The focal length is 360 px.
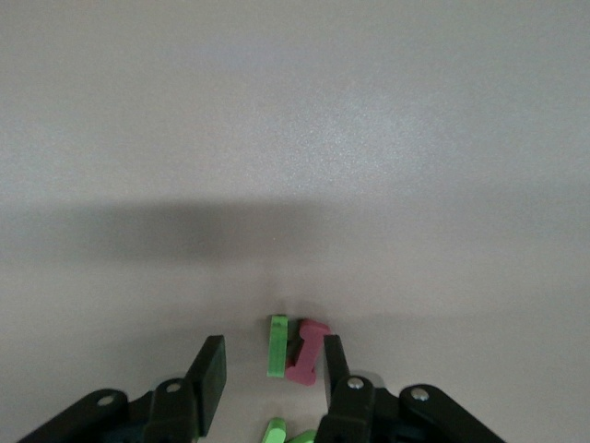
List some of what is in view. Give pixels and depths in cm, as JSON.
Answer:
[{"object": "red letter", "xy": [306, 352], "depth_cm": 18.0}, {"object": "green letter", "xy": [278, 347], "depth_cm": 16.9}]

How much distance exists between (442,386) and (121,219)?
191mm

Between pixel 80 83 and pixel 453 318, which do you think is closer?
pixel 80 83

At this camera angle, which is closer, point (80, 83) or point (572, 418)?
point (80, 83)

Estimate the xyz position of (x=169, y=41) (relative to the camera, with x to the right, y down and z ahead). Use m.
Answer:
(-0.061, -0.086, 0.168)

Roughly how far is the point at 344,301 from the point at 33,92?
183 millimetres

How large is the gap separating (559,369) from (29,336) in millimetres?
283

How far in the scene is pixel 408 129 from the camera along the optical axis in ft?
0.58

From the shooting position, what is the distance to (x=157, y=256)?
0.588 ft

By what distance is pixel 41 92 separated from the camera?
0.17 meters

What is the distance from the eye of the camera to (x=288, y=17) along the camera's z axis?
0.17 meters

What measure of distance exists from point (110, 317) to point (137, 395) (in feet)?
0.14

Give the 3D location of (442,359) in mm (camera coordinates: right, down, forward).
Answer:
(78, 74, 192)

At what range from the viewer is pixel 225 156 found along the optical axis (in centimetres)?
17.5

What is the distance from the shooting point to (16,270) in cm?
17.7

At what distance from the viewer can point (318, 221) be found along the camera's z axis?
0.18 meters

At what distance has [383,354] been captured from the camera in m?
0.19

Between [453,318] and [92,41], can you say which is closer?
[92,41]
